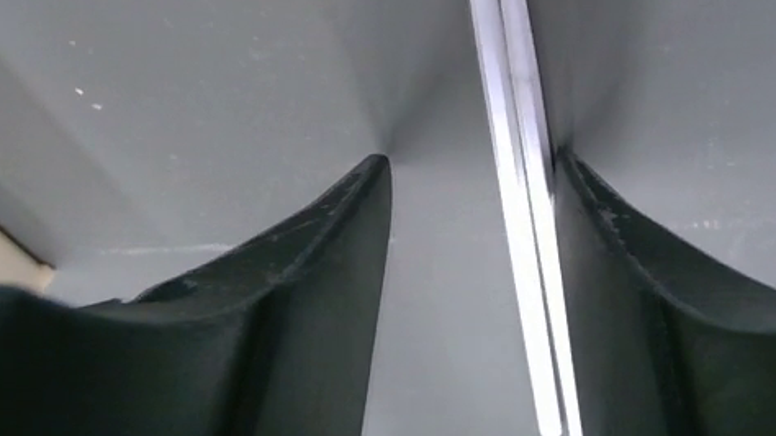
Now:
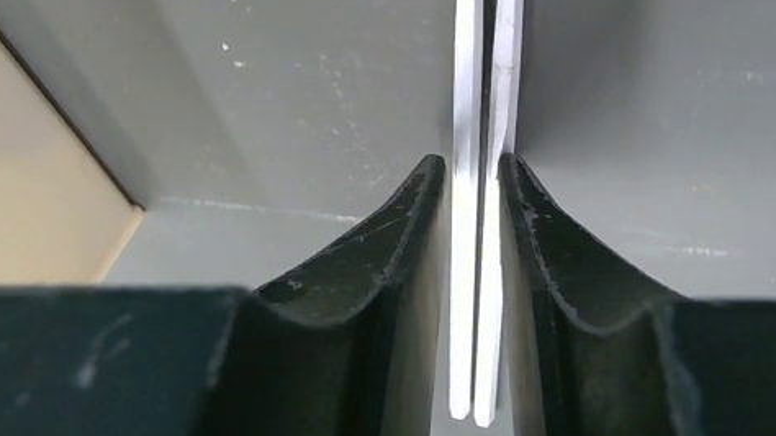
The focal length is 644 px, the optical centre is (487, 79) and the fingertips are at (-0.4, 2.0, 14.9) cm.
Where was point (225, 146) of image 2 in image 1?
[109, 191]
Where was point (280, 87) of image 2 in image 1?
[143, 123]
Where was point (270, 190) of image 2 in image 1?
[167, 229]
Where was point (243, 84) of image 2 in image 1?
[108, 126]
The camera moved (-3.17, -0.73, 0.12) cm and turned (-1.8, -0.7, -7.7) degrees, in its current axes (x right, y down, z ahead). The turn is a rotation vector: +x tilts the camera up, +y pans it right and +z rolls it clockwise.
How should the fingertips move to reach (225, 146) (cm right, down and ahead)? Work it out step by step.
Same point in image 1: (109, 191)
Lens distortion: small
With the camera's turn undone = (109, 191) rotated by (1.8, 0.7, 7.7) degrees = (111, 119)
Shift in x = 111 − 225 = -114 px
Pixels from centre = 111 − 487 = -376 px
Depth = (focal length × move right − pixels from centre × move ahead) / shift = (644 × (-3.17) − (-376) × 0.12) / (-114) = (-2041.48 − (-45.12)) / (-114) = -1996.36 / (-114) = 17.5 cm
Right of the camera = (x − centre x) × depth / focal length = (225 − 487) × 17.5 / 644 = -7.1 cm
Down from the camera = (y − centre y) × depth / focal length = (146 − 79) × 17.5 / 644 = 1.8 cm
Offset = (right, down, depth) − fingertips = (-7.1, 1.8, 17.5) − (-0.4, 2.0, 14.9) = (-6.7, -0.2, 2.6) cm
Would closing now pinch that exact spot? no
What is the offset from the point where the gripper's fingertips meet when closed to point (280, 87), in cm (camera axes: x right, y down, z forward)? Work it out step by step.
Same point in image 1: (143, 123)
Lens distortion: small
With the camera's turn undone = (143, 123) rotated by (1.8, 0.7, 7.7) degrees = (152, 57)
Shift in x = 152 − 280 = -128 px
Pixels from centre = 152 − 487 = -335 px
Depth = (focal length × move right − pixels from centre × move ahead) / shift = (644 × (-3.17) − (-335) × 0.12) / (-128) = (-2041.48 − (-40.2)) / (-128) = -2001.28 / (-128) = 15.6 cm
Right of the camera = (x − centre x) × depth / focal length = (280 − 487) × 15.6 / 644 = -5.0 cm
Down from the camera = (y − centre y) × depth / focal length = (87 − 79) × 15.6 / 644 = 0.2 cm
Offset = (right, down, depth) − fingertips = (-5.0, 0.2, 15.6) − (-0.4, 2.0, 14.9) = (-4.6, -1.8, 0.7) cm
Would closing now pinch that exact spot? no
